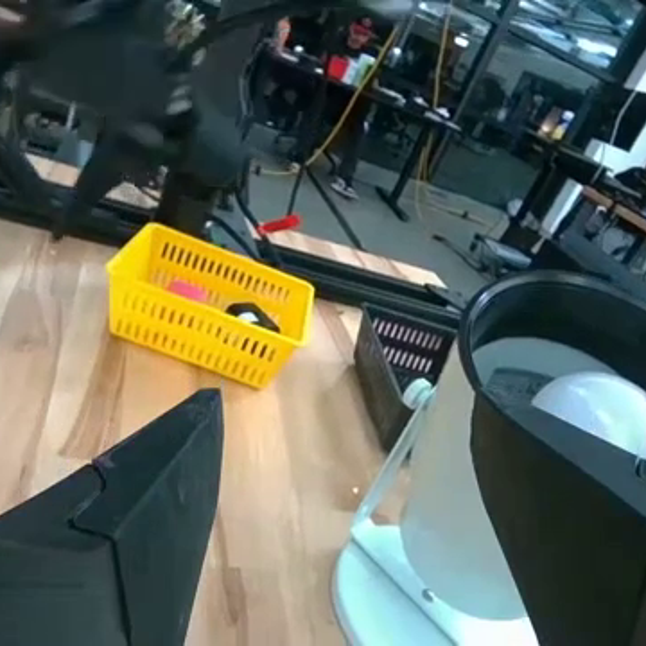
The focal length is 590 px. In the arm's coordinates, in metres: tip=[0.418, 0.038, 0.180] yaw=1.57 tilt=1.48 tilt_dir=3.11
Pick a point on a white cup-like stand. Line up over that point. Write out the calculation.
White cup-like stand: pixel (454, 512)
Spot straight below the gripper: below the image
Offset right in the image ≈ 0.089 m
Offset up in the image ≈ 0.097 m
Image right, in the arm's axes = (cos(yaw), sin(yaw)) = (cos(1.57), sin(1.57)) = (0.001, 1.000)
Image up, in the arm's axes = (-sin(yaw), cos(yaw)) = (-1.000, 0.001)
Move = offset right × image right + offset up × image up = 0.089 × (0.001, 1.000) + 0.097 × (-1.000, 0.001) = (-0.097, 0.089) m
Target = tip + move = (0.418, 0.038) + (-0.097, 0.089) = (0.321, 0.127) m
Distance to move = √((-0.097)² + 0.089²) = 0.132 m
Lined up already (within 0.02 m)? 0.132 ≥ 0.02, so no
